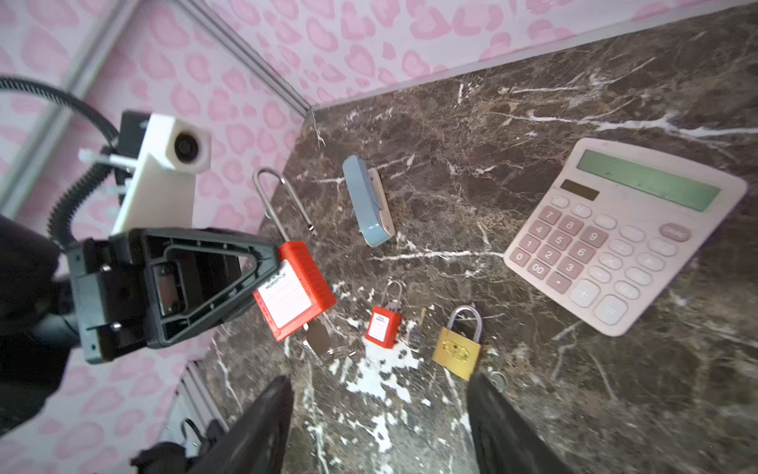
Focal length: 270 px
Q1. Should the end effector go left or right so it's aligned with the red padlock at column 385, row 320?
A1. Right.

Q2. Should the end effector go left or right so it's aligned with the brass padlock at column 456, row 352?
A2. Right.

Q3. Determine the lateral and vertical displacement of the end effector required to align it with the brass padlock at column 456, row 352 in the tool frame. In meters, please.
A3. Move the gripper 0.092 meters to the right and 0.155 meters down.

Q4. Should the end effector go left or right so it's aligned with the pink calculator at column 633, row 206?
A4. Right.

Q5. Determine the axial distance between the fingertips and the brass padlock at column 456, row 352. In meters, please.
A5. 0.150 meters.

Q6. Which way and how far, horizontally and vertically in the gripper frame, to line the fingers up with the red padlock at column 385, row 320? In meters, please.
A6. In the gripper's own frame, pointing the fingers straight at the red padlock at column 385, row 320 calls for a shift of 0.014 meters to the right and 0.169 meters down.

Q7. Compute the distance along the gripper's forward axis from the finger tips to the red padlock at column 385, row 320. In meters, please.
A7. Something like 0.216 meters.

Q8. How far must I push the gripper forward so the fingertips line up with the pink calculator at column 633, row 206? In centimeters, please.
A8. That'd be 16.2 centimeters.

